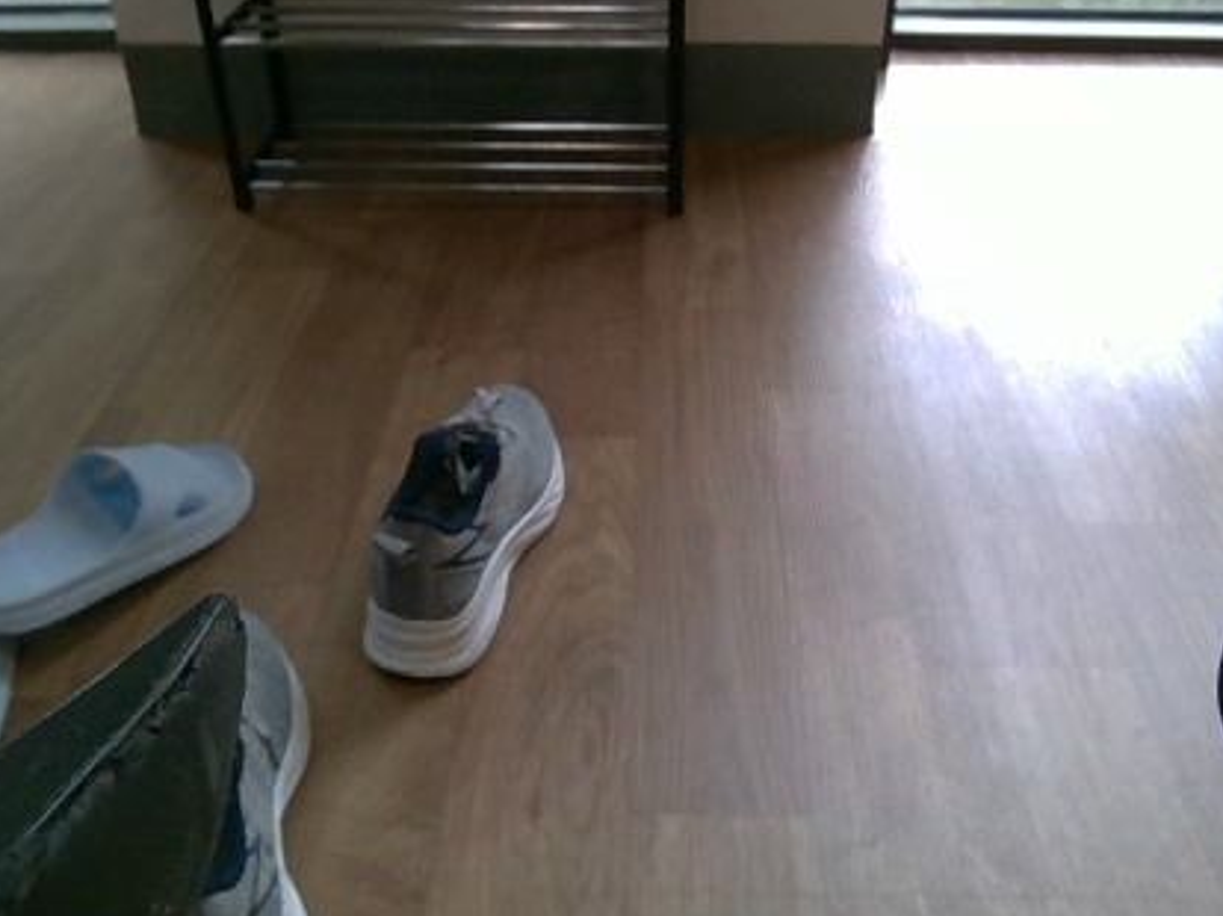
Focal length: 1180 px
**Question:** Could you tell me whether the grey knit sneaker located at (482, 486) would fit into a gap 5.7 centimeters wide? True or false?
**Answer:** false

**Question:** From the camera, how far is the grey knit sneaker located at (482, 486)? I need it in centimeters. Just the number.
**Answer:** 72.6

